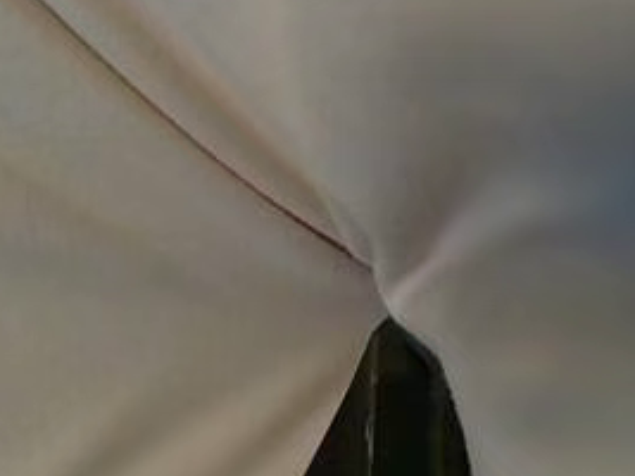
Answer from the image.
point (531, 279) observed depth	0.070 m
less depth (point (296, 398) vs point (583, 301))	point (583, 301)
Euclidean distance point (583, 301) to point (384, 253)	0.018 m
